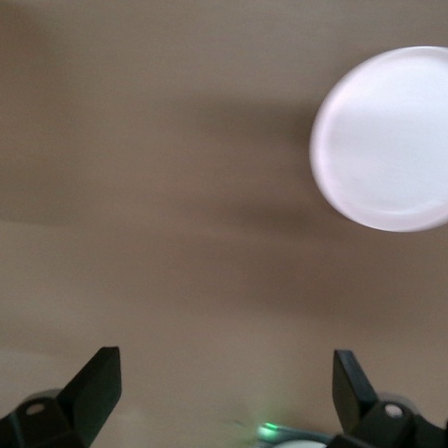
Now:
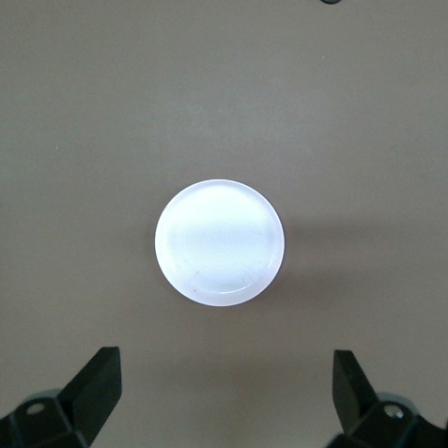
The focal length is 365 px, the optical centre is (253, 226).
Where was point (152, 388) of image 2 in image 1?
[264, 303]
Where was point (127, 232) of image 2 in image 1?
[273, 107]
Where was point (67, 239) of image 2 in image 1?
[188, 103]
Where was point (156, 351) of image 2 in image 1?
[278, 265]
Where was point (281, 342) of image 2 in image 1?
[436, 284]
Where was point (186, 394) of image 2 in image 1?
[302, 317]
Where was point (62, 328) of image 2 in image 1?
[168, 217]
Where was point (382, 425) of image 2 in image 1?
on the gripper
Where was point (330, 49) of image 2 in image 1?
out of view
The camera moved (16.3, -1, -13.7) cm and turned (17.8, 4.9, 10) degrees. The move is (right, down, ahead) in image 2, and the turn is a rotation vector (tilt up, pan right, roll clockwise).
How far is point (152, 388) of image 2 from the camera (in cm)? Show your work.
Same point in image 1: (264, 303)
Lens distortion: small
With the camera's turn undone = (264, 303) rotated by (-17.8, -4.9, -10) degrees = (258, 433)
Shift in x = 258 − 152 = 106 px
Pixels from centre = 258 − 253 = 5 px
Depth = (focal length × move right − pixels from centre × move ahead) / shift = (365 × 16.3 − 5 × (-13.7)) / 106 = (5949.5 − (-68.5)) / 106 = 6018 / 106 = 56.8 cm
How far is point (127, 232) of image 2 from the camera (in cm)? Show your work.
Same point in image 1: (273, 107)
Lens distortion: small
With the camera's turn undone = (273, 107) rotated by (-17.8, -4.9, -10) degrees = (231, 225)
Shift in x = 231 − 127 = 104 px
Pixels from centre = 231 − 253 = -22 px
Depth = (focal length × move right − pixels from centre × move ahead) / shift = (365 × 16.3 − (-22) × (-13.7)) / 104 = (5949.5 − 301.4) / 104 = 5648.1 / 104 = 54.3 cm
